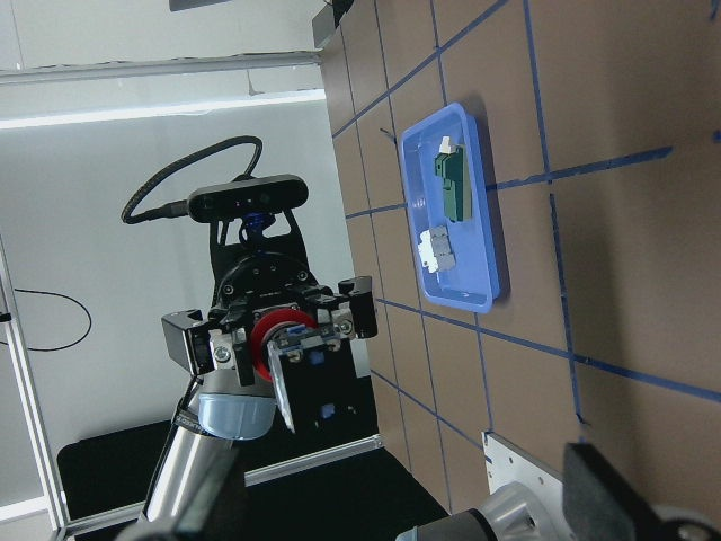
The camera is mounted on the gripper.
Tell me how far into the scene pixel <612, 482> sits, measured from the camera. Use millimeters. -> 121 millimeters.
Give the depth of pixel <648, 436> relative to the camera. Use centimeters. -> 58.5 centimeters.
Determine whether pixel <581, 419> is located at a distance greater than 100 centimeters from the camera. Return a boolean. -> False
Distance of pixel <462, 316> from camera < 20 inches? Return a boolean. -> False
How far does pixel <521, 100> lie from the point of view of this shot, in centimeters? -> 69.0 centimeters.
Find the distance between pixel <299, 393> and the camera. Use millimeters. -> 207 millimeters.
